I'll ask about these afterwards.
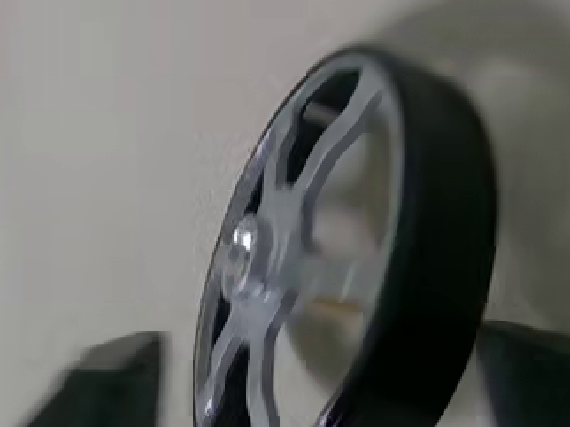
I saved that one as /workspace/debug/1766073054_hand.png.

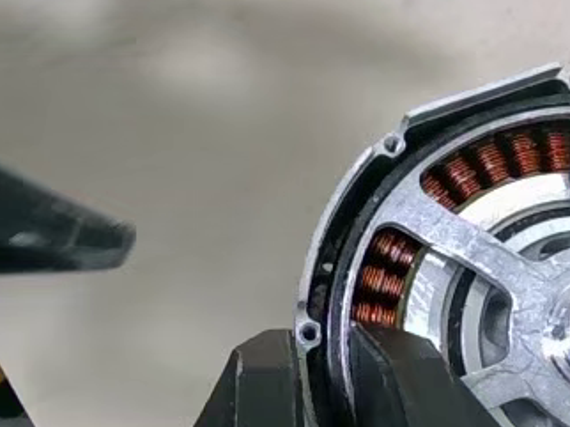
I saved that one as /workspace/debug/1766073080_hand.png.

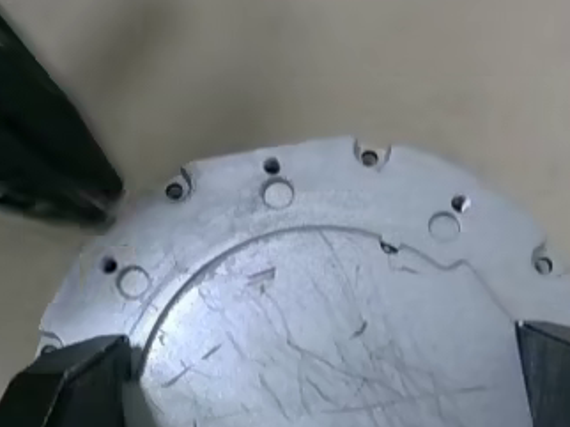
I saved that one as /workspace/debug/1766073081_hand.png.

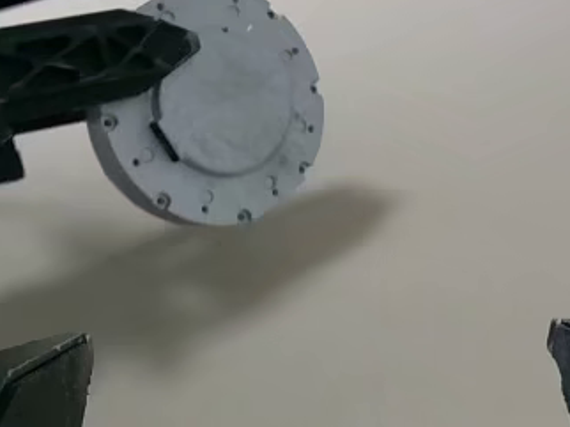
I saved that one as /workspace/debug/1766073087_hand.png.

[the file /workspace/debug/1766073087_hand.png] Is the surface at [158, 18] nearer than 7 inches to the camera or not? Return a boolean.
false

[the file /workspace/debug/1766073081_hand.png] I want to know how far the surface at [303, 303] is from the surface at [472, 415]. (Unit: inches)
~1.1 inches

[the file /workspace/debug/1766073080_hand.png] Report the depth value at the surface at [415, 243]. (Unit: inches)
~4.0 inches

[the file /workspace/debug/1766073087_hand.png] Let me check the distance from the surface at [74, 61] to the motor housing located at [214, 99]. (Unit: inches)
~2.2 inches

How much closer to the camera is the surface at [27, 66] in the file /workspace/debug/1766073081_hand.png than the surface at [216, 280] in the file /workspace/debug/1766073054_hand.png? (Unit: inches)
1.8 inches

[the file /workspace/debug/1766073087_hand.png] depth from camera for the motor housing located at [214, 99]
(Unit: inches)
~10.0 inches

